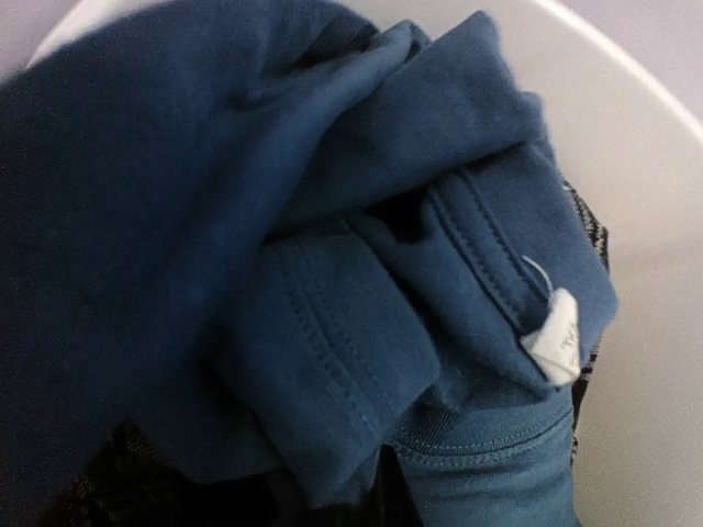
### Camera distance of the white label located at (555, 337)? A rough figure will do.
6 centimeters or so.

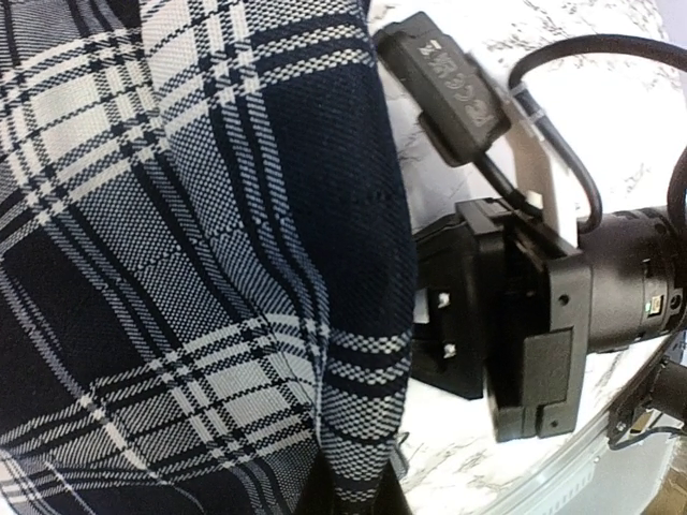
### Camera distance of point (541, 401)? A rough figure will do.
9 centimeters or so.

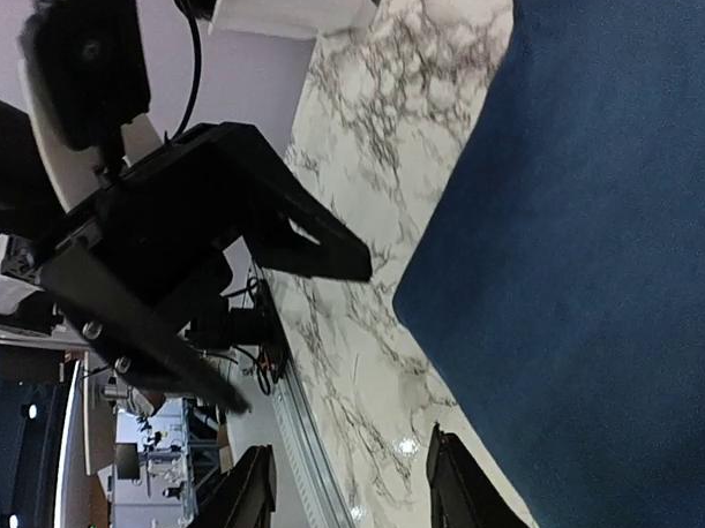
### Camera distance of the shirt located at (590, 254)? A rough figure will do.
15 centimeters or so.

